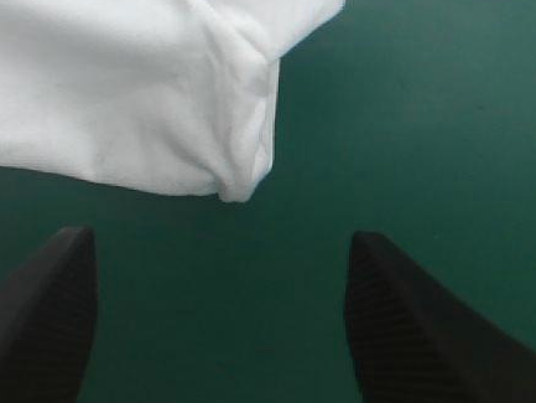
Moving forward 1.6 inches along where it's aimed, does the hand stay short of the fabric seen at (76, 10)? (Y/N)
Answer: Y
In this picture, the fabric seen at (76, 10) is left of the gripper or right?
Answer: left
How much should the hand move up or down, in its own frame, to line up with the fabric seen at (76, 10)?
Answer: up: 1.4 inches
